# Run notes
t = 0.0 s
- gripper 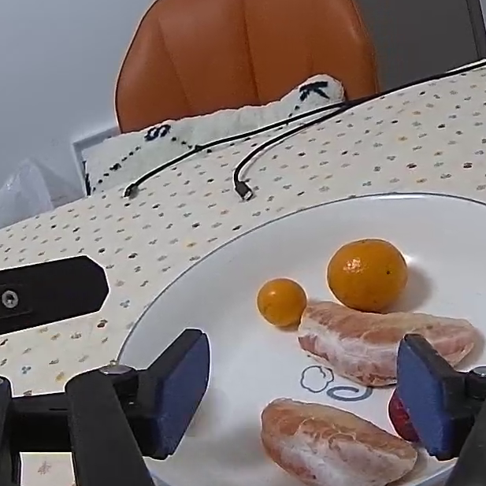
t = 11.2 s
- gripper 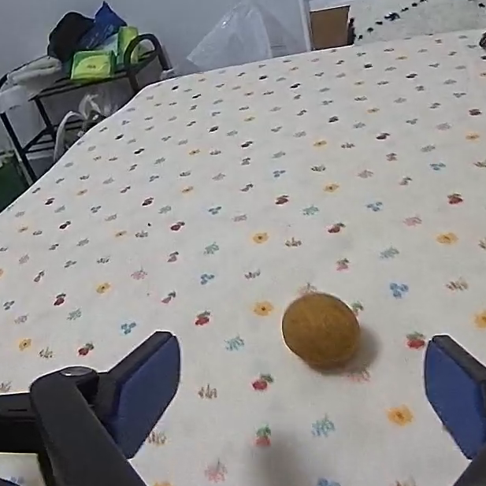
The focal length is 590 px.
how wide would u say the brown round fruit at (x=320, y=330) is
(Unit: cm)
2.9 centimetres.
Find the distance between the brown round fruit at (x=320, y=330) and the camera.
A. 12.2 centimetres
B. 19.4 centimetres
B. 19.4 centimetres
